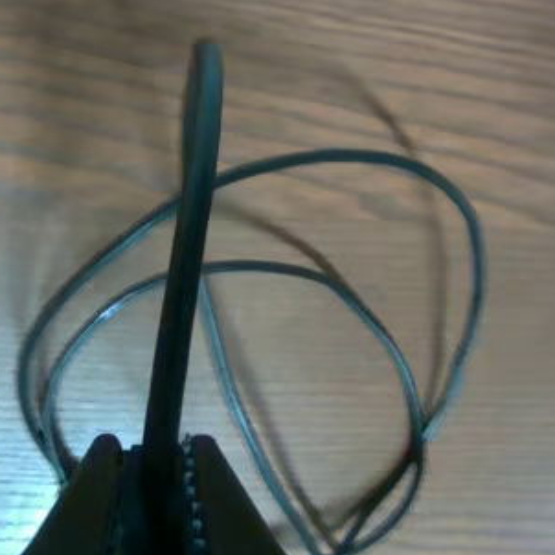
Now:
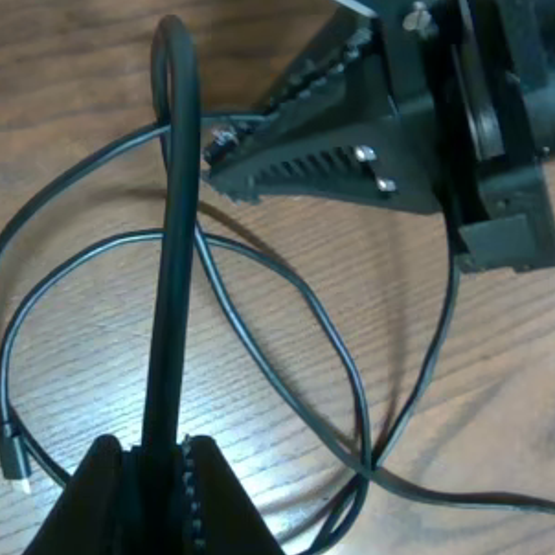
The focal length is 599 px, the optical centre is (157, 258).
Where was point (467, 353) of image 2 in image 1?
[532, 541]
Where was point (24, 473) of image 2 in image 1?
hidden
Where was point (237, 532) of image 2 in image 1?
on the gripper
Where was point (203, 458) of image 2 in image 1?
on the gripper
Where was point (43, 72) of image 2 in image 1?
[282, 129]
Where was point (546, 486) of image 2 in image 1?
out of view
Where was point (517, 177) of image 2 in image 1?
moved
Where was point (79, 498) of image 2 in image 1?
on the gripper
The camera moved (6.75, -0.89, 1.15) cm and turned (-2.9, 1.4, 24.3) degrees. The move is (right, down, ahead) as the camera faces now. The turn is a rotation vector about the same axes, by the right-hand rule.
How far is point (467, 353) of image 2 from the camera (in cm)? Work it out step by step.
Same point in image 1: (532, 541)
Lens distortion: too large to triangulate
Estimated depth ≈ 30.2 cm
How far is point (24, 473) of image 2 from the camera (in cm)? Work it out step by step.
Same point in image 1: hidden, so can't triangulate
Estimated depth ≈ 25.2 cm
